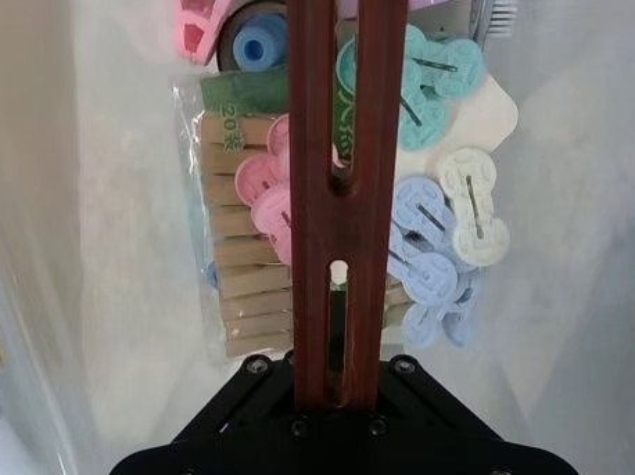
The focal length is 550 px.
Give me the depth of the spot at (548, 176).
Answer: 27.9cm.
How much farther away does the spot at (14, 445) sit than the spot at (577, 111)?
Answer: 39.8cm.
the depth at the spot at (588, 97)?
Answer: 26.3cm.
